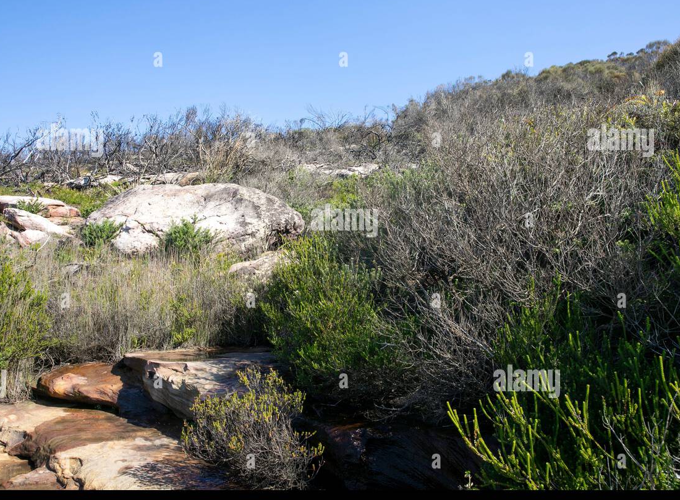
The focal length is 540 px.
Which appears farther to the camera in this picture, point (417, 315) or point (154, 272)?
point (154, 272)

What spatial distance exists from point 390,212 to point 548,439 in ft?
11.4

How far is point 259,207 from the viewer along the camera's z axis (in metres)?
10.4

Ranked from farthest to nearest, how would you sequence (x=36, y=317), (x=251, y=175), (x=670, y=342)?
(x=251, y=175), (x=36, y=317), (x=670, y=342)

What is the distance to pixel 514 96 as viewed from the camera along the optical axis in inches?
793

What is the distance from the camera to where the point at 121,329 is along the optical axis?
258 inches

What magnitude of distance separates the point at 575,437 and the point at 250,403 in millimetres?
2444

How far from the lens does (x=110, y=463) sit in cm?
428

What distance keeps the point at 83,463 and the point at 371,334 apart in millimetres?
2493

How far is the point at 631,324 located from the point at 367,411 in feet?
6.76

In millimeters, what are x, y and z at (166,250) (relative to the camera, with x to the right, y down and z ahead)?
(-3063, 0, 9650)

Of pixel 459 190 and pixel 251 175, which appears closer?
pixel 459 190

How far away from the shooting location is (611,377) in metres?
3.06

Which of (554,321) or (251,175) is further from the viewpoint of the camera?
(251,175)

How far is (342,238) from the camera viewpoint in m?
6.46

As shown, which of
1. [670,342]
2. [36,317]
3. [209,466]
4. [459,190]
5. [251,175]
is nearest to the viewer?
[670,342]

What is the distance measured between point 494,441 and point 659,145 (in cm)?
378

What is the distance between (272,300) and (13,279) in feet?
9.57

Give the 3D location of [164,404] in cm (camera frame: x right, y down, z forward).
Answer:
(-173, 152, 537)

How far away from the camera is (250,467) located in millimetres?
3991

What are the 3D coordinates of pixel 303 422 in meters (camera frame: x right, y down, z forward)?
(-0.30, 1.43, 4.53)

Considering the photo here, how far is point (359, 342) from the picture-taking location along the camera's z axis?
4.43 m

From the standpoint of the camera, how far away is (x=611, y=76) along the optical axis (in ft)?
69.9
